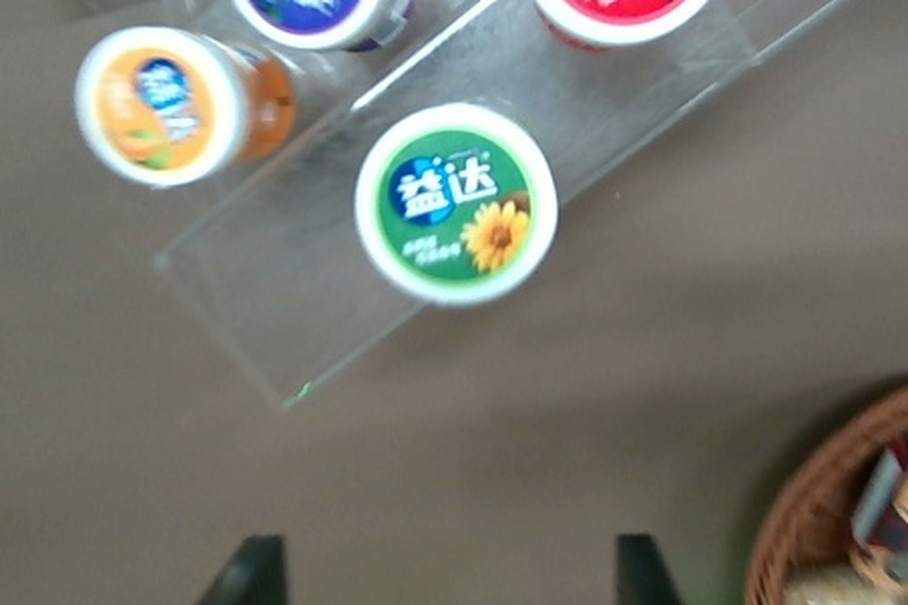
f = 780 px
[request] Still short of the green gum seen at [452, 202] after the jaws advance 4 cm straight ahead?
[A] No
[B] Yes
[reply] B
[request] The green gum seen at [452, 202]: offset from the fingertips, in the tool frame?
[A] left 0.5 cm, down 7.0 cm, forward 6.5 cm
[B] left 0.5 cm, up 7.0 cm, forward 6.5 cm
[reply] B
